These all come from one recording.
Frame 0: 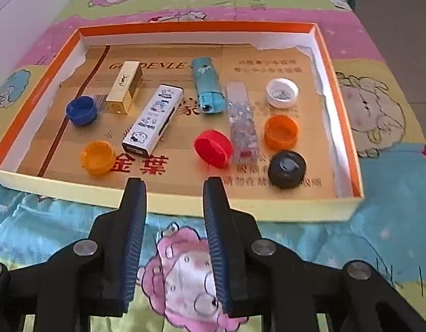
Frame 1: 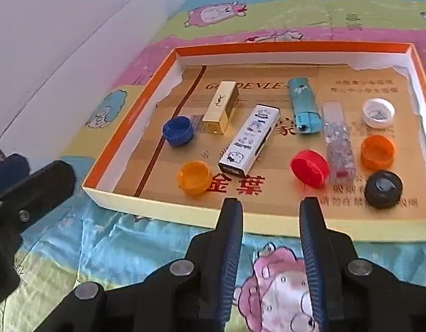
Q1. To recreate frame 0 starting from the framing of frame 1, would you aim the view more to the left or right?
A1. Right.

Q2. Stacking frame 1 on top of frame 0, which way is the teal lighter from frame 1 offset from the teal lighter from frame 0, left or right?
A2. Right.

